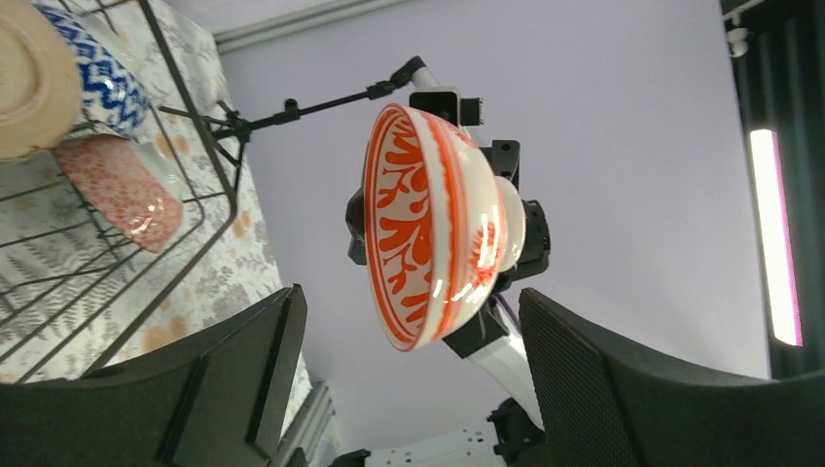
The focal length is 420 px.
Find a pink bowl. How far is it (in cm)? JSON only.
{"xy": [434, 208], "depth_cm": 15.7}
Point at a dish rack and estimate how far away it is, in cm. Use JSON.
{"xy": [87, 279], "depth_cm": 38.4}
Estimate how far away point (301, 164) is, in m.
0.853
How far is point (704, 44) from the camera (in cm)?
79.4
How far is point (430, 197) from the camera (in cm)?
15.8
